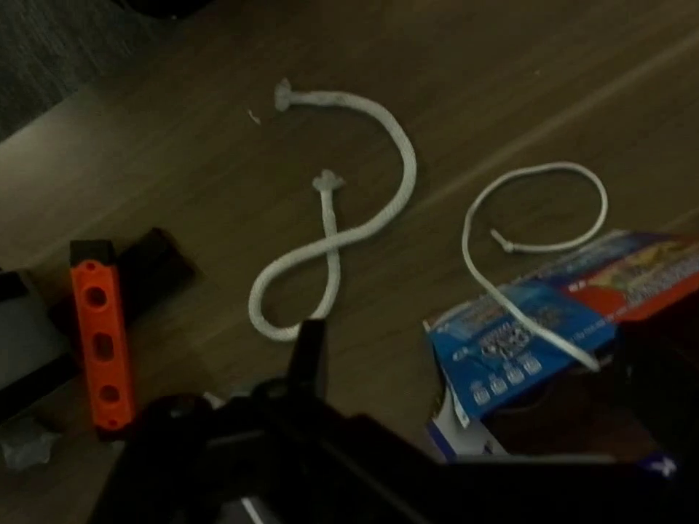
How far off is pixel (x=90, y=469) from whoever took this picture in inches?
=> 25.6 inches
the depth at pixel (x=392, y=100) in inches?
=> 22.4 inches
For the log: distance between pixel (x=60, y=132) and pixel (x=638, y=313) in inches?
=> 23.4 inches
Which one is less deep in the scene, pixel (x=529, y=332) or pixel (x=325, y=194)?
=> Pixel (x=529, y=332)
Please give distance of pixel (x=90, y=469) from pixel (x=325, y=194). Answer in inches.
=> 17.1 inches
What's the depth to pixel (x=60, y=132) in inches?
=> 23.4 inches
Is pixel (x=638, y=313) farther from the camera than pixel (x=111, y=369), or is it the other way around?
=> Pixel (x=111, y=369)
